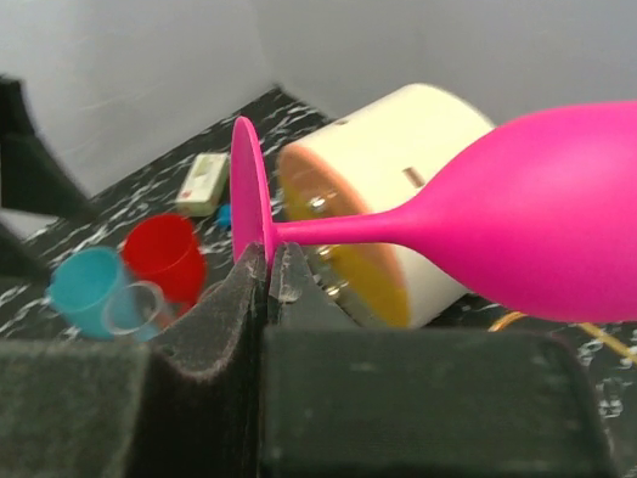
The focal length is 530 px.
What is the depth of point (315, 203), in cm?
52.1
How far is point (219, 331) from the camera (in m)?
0.082
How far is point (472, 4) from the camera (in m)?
0.614
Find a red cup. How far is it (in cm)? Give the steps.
Position in the image: (179, 265)
Edges: (135, 229), (205, 279)
Size in the image = √((205 − 135)² + (279 − 229)²) = 86 px
Real size ≈ 10.0 cm
Distance from the camera = focal length × real size / size in the image = 530 × 10.0 / 86 = 61.6 cm
